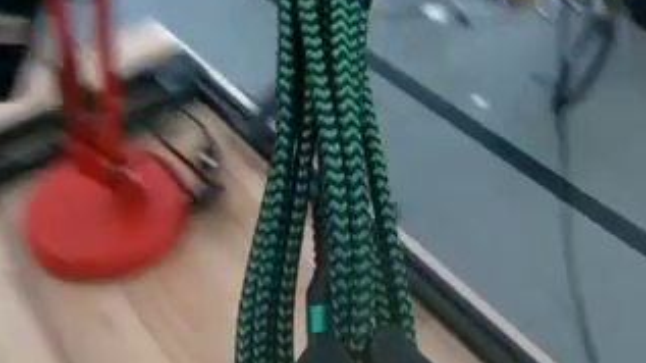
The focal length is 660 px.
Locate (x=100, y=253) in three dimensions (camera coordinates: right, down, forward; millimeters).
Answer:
(-180, 59, 523)

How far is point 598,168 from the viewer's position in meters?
1.890

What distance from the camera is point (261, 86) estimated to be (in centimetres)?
228.8

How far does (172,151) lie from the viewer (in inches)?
25.00

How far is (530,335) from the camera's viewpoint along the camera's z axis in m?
1.481

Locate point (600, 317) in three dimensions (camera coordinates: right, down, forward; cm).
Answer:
(62.9, 31.1, 151.4)

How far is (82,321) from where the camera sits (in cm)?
50.2

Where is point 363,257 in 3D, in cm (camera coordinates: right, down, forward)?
(0.7, 1.4, 11.6)

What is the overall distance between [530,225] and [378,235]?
1694mm

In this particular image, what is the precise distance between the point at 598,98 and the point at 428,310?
1.834m

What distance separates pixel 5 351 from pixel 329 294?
45.5 cm

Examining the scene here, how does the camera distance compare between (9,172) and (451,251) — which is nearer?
(9,172)

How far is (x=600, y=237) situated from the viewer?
1694 millimetres

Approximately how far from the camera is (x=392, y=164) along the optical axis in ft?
6.318

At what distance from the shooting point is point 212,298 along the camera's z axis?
0.516 m

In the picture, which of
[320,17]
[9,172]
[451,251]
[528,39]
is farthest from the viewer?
[528,39]

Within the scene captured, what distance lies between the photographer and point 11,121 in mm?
670

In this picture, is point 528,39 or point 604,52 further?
point 528,39

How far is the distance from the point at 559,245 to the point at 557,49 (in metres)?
0.912

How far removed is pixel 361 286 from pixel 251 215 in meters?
0.477

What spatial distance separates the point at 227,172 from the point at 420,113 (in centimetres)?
154.0

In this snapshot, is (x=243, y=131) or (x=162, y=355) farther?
(x=243, y=131)

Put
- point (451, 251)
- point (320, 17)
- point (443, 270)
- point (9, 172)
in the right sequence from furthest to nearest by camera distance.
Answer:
1. point (451, 251)
2. point (9, 172)
3. point (443, 270)
4. point (320, 17)
